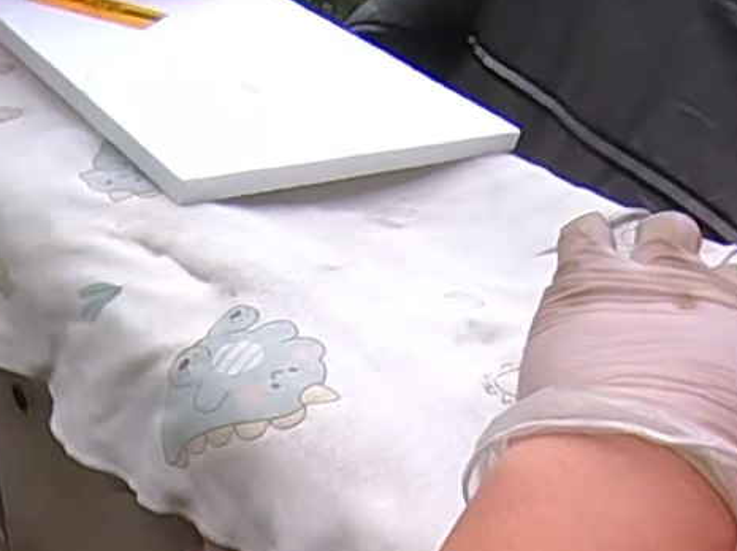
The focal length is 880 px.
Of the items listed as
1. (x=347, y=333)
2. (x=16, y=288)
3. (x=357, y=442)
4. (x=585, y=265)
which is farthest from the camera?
(x=16, y=288)

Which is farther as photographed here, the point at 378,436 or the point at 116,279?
the point at 116,279

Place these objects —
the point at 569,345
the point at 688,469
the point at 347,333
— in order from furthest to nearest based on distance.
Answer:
the point at 347,333 → the point at 569,345 → the point at 688,469

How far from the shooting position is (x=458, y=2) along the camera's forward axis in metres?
0.965

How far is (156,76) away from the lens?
531 millimetres

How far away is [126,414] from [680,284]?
0.230 m

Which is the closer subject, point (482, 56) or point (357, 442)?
point (357, 442)

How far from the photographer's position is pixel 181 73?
0.543 metres

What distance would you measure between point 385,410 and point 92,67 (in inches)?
12.65

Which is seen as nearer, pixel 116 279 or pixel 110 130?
pixel 116 279

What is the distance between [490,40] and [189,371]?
695 mm

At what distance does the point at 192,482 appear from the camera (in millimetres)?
343

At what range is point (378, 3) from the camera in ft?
3.238

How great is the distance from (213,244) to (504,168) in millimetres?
235

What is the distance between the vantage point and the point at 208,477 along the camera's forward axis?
33.8 cm

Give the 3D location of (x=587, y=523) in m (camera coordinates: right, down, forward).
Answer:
(0.047, 0.053, 0.188)

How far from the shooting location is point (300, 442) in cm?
31.4

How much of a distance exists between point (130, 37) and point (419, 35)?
0.462 meters

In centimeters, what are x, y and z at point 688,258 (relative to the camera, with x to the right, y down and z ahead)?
(10.1, -0.5, 27.9)

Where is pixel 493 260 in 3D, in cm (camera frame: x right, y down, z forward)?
(6.6, -0.8, 46.1)

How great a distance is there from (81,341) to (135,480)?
0.227 ft

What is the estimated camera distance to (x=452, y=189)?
0.544m

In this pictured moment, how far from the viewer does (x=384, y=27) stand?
3.221 ft
